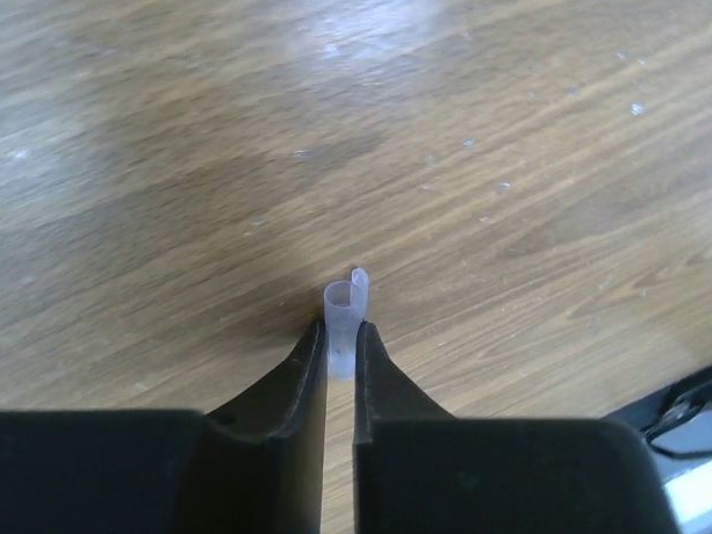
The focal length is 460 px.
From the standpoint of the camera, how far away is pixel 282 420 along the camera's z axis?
7.2cm

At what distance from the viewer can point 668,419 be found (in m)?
0.397

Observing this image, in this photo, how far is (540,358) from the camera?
0.231 metres

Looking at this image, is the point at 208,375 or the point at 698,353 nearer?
the point at 208,375

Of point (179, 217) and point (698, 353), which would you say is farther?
point (698, 353)

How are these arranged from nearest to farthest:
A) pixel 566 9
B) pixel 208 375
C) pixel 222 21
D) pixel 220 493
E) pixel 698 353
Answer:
pixel 220 493 < pixel 222 21 < pixel 566 9 < pixel 208 375 < pixel 698 353

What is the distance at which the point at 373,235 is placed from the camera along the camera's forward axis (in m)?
0.130

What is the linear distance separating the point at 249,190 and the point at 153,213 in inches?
0.85

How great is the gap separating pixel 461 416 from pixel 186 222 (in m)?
0.194

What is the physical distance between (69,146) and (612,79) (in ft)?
0.432

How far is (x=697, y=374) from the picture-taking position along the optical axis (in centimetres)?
36.7

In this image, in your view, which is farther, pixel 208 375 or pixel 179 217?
pixel 208 375

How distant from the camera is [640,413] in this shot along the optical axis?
1.249 ft

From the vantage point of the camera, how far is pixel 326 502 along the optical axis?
266mm

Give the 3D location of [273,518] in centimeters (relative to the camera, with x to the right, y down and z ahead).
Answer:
(-1.2, 3.6, 6.5)

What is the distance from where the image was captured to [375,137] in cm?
10.9

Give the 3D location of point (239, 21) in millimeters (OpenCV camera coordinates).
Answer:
(-21, -44, 82)

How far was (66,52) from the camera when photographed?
0.251ft

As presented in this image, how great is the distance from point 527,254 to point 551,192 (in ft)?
0.090

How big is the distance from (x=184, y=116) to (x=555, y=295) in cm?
16.2

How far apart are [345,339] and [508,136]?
0.268 ft

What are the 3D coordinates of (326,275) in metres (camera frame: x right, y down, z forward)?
(-0.009, 0.003, 0.135)

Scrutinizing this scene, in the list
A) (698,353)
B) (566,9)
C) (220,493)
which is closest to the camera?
(220,493)
